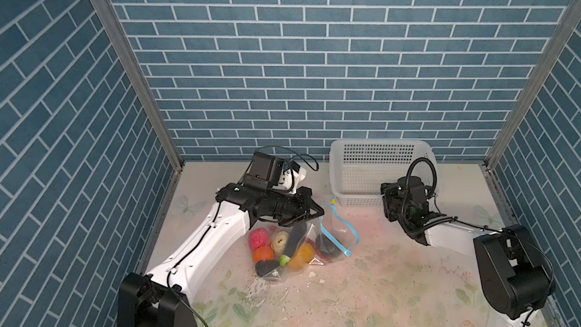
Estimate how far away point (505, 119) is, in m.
1.13
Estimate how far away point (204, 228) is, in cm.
52.6
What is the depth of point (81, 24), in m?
0.77
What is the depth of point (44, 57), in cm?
66.9
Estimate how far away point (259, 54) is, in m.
0.95
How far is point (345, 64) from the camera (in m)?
0.97
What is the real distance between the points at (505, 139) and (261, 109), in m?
0.87
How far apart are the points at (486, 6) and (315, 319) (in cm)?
92.9
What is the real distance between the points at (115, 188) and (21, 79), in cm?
34.6
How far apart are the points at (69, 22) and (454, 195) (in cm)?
119.2
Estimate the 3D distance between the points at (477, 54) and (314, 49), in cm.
47.2
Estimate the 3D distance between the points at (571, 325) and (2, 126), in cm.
135.8
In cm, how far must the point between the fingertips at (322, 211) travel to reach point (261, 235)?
24.7
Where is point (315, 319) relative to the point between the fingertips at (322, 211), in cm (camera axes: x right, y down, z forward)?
-1.9, 28.7, 6.3
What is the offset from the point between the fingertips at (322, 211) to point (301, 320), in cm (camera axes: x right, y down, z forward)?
-5.5, 29.0, 5.7
